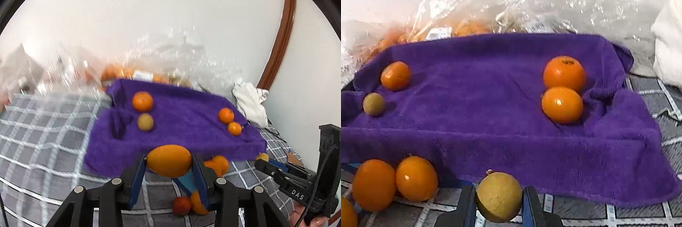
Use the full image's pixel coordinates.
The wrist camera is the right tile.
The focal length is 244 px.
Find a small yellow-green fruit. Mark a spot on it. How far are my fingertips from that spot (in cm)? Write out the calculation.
Where the fingertips would meet: at (499, 199), depth ≈ 12.9 cm
Small yellow-green fruit: at (498, 197), depth ≈ 10.9 cm
Forward = object depth − fingertip depth = 10.9 − 12.9 = -2.0 cm
Right of the fingertips ≈ 0.0 cm
Down from the fingertips ≈ -0.7 cm
Total distance = √(forward² + right² + down²) = √((-2.0)² + 0.0² + (-0.7)²) = 2.1 cm
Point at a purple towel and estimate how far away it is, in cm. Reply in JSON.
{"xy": [478, 116], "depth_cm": 23.4}
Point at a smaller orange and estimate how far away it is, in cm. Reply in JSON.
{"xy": [395, 76], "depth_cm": 28.6}
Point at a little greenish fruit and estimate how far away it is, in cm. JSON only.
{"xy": [373, 103], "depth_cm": 25.1}
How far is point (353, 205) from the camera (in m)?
0.173
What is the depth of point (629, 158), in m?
0.134
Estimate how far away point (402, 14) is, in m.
0.475
